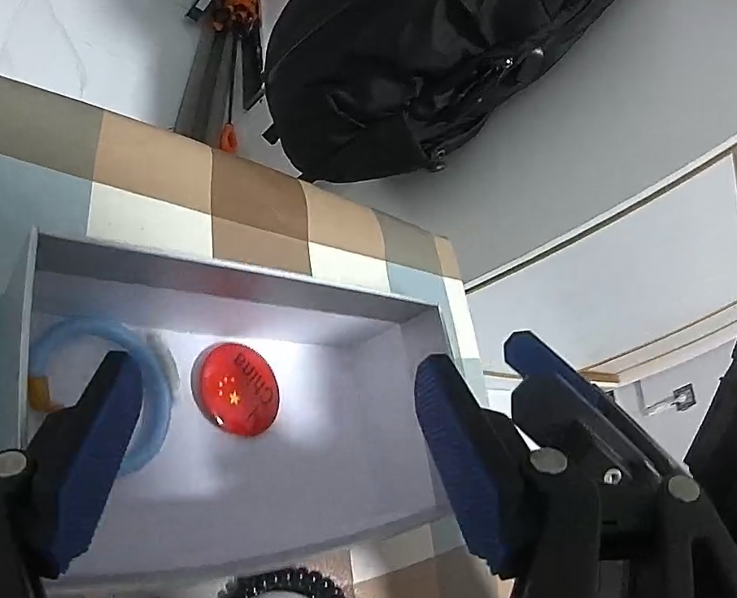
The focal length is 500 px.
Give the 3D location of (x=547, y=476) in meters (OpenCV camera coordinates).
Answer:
(0.031, 0.031, 0.079)

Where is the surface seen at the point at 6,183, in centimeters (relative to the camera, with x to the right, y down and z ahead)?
(-14.5, -4.4, 16.0)

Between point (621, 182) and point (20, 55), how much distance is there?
851 mm

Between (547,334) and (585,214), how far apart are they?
37.6 cm

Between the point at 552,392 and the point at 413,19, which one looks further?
the point at 413,19

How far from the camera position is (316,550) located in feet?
0.488

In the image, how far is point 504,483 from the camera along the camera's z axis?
0.079m

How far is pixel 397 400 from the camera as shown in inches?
9.70

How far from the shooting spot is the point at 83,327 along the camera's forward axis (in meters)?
0.162

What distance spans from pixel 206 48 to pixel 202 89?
139 mm

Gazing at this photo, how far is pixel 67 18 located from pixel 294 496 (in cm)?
90.0

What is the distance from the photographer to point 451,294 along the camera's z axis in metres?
0.374

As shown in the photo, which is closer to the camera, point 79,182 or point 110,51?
point 79,182

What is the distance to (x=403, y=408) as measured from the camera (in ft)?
0.797

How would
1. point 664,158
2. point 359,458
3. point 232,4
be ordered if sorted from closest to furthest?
point 359,458 < point 664,158 < point 232,4

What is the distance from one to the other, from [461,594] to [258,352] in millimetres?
198

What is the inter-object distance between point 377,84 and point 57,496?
0.451m

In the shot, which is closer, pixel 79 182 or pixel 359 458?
pixel 79 182

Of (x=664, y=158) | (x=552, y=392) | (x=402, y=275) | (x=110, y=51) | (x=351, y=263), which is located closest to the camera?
(x=552, y=392)

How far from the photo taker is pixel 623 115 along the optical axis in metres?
0.400

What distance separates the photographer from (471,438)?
0.292ft

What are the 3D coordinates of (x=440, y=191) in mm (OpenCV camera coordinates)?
(83, -118, 552)

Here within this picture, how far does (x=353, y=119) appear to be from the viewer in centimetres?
47.2
